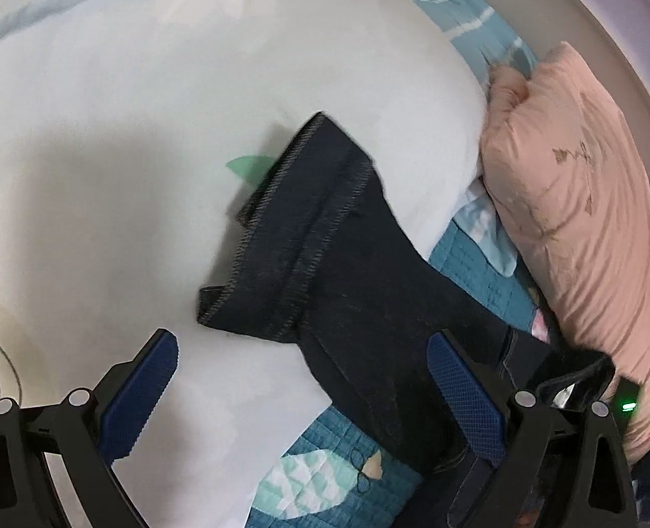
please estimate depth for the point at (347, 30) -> The camera is 9.4 inches from the point at (347, 30).
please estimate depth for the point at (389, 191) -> The camera is 9.7 inches from the point at (389, 191).
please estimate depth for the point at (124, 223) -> The camera is 5.4 inches from the point at (124, 223).
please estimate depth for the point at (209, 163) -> The camera is 6.7 inches from the point at (209, 163).
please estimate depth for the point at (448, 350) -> The camera is 3.9 inches from the point at (448, 350).
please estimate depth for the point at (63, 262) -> The camera is 4.5 inches from the point at (63, 262).
